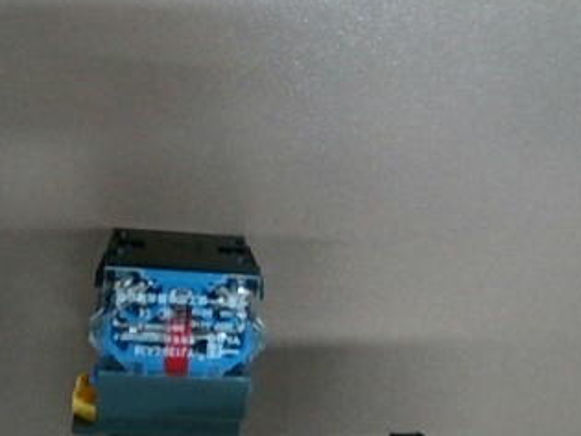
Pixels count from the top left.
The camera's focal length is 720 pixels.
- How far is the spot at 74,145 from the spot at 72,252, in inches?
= 1.0
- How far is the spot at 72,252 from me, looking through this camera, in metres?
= 0.171
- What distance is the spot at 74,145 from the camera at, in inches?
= 6.5
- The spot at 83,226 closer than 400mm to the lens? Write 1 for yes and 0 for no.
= 1
